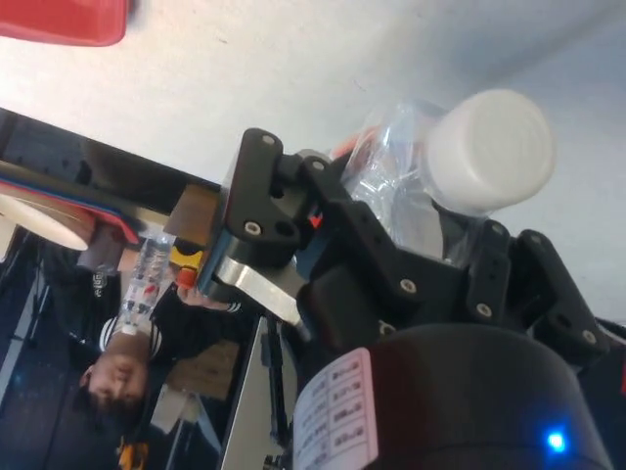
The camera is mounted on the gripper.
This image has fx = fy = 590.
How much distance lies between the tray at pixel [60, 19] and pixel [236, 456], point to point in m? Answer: About 1.13 meters.
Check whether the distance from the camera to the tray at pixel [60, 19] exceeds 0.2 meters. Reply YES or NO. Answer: YES.
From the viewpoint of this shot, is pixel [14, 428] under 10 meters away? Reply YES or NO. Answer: YES.
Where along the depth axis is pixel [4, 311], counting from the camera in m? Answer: About 4.00 meters.
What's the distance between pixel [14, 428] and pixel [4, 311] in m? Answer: About 0.79 meters.
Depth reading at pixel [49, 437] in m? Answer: About 4.09 meters.
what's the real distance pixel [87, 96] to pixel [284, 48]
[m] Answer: About 0.23 meters.
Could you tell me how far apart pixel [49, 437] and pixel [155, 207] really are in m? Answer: About 3.49 meters.
